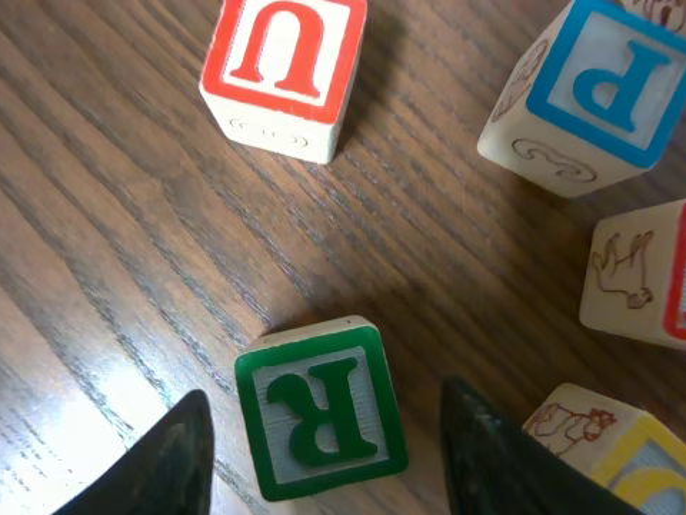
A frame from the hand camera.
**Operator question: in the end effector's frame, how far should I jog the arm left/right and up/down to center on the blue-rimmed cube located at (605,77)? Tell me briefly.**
It's 61 mm right and 65 mm up.

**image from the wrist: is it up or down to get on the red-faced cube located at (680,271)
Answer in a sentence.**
Per the wrist feed, pointing the jaws at the red-faced cube located at (680,271) needs a move up.

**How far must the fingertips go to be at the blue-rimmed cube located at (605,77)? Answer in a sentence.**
The blue-rimmed cube located at (605,77) lies roughly 94 mm from the fingertips.

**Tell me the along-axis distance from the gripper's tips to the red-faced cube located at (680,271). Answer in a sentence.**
Measured along the approach axis, the fingertips are short of the red-faced cube located at (680,271) by 12 mm.

